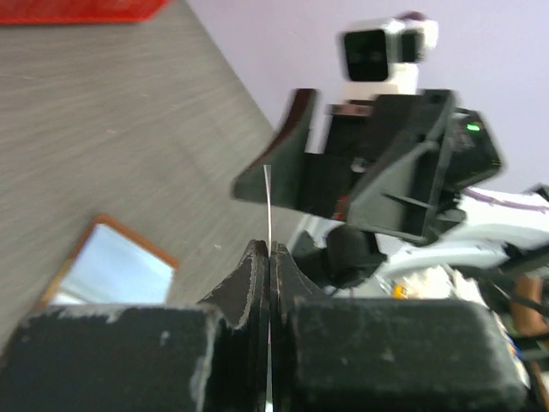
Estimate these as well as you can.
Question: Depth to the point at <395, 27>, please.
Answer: I'd estimate 24.5 cm.

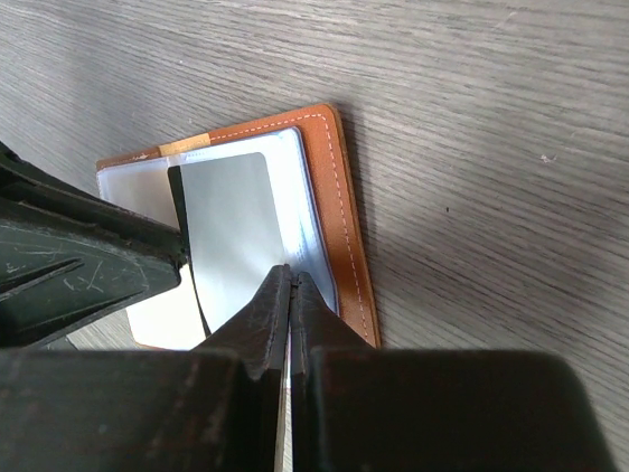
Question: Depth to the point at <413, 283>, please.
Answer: I'd estimate 13.3 cm.

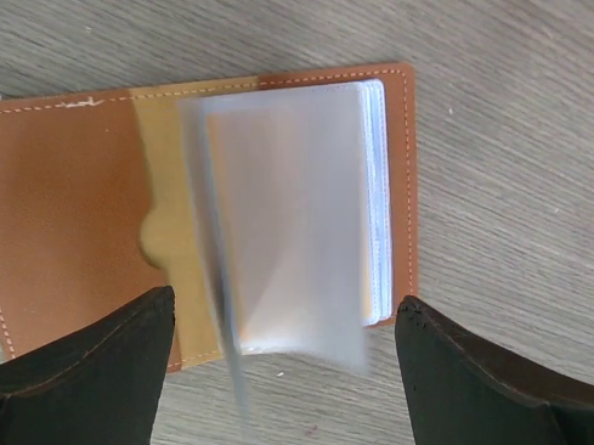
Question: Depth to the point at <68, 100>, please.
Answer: I'd estimate 15.3 cm.

